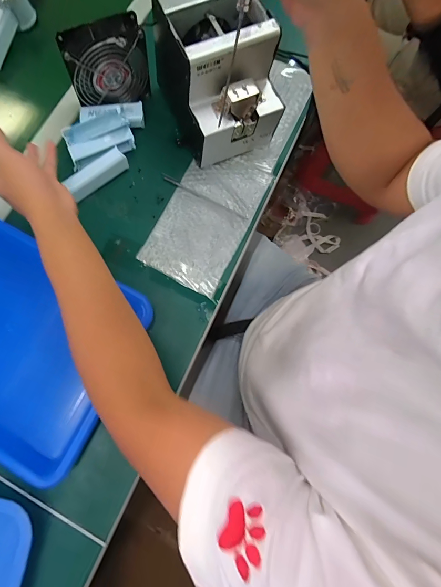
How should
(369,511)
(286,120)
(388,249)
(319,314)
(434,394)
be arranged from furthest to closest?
(286,120)
(319,314)
(388,249)
(434,394)
(369,511)

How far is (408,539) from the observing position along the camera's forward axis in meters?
0.167

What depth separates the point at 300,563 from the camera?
6.68 inches

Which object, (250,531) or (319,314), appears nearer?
(250,531)

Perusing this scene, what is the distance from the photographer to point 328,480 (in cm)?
20.1

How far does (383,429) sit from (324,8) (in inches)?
12.78

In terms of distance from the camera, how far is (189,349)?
42.2cm

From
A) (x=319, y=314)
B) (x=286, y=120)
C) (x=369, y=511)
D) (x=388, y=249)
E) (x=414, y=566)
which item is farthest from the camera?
(x=286, y=120)

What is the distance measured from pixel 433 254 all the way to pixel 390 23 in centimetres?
90.1

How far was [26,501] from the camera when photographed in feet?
1.164

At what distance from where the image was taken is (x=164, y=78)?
48.4 cm

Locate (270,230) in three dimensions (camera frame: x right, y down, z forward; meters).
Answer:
(0.175, -0.255, 1.237)

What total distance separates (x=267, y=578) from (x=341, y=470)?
0.068 metres

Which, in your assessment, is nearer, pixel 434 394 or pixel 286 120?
pixel 434 394

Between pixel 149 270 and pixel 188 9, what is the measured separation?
0.341m

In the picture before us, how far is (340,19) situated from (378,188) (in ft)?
0.638

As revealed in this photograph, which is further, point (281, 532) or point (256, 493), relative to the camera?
point (256, 493)

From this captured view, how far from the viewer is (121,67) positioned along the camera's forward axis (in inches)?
16.49

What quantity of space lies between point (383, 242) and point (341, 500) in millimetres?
271

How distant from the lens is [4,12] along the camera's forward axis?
45.2cm

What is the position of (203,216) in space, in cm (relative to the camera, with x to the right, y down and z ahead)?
(-3.3, -12.1, 46.3)

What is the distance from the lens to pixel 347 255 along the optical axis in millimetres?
1295

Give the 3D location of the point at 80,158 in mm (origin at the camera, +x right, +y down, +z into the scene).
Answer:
(-222, -213, 437)
